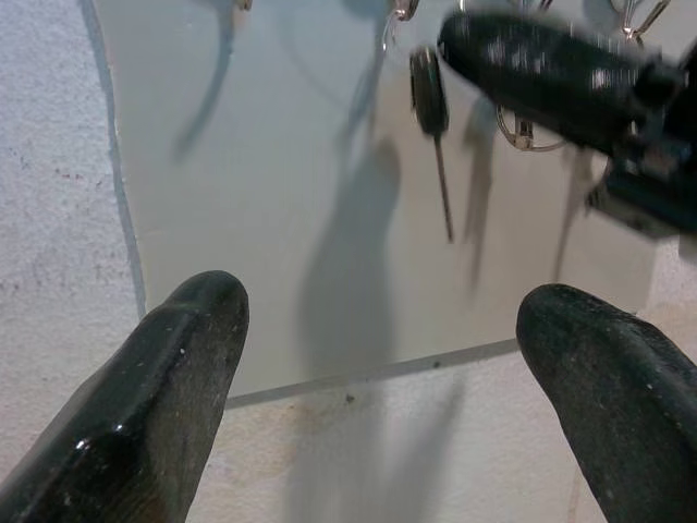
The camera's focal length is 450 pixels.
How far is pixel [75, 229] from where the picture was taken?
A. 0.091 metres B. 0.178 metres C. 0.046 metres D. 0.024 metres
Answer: B. 0.178 metres
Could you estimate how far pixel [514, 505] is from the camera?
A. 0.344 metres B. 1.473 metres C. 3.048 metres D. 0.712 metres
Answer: A. 0.344 metres
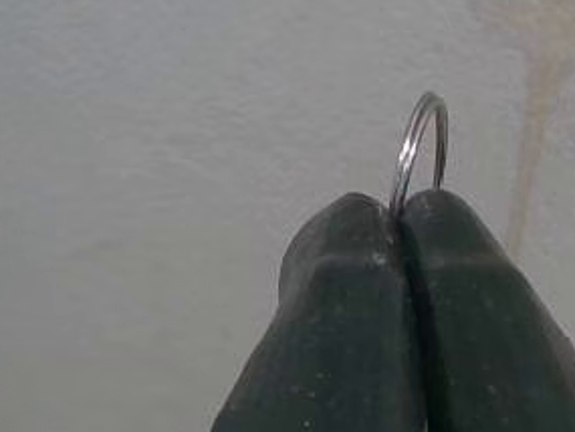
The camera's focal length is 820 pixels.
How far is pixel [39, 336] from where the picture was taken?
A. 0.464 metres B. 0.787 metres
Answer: A. 0.464 metres
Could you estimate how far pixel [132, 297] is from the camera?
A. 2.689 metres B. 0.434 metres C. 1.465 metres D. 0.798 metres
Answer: B. 0.434 metres
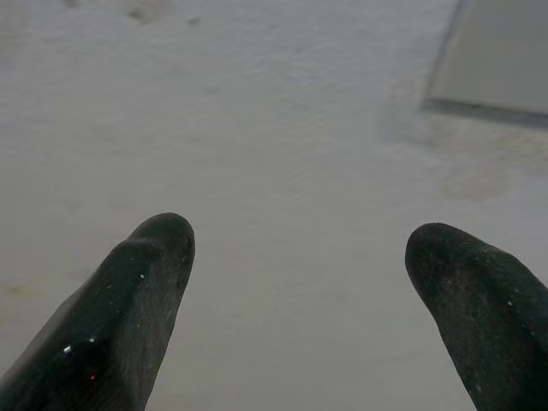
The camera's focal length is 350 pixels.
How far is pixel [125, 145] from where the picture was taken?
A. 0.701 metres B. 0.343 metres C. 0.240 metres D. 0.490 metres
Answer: C. 0.240 metres
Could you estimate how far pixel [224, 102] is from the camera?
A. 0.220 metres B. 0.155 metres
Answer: A. 0.220 metres
